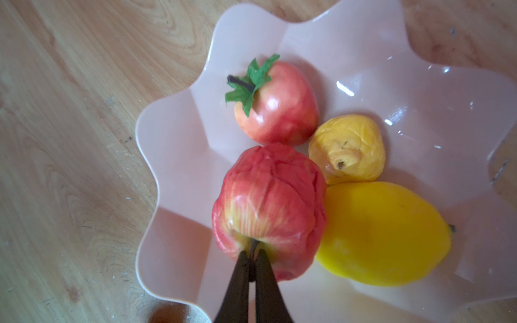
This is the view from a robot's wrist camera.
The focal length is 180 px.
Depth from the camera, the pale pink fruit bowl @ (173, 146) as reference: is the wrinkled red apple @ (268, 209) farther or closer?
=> Closer.
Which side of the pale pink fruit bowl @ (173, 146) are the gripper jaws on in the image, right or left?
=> Right.
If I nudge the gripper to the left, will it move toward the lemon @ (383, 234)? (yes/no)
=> No.
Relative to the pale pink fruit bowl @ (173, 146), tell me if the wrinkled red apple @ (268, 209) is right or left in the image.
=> Right.
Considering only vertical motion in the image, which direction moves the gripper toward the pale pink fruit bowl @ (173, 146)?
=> Up.
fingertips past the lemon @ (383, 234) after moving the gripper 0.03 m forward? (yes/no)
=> Yes.
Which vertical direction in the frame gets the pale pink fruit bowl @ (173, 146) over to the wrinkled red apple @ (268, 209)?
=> Down.
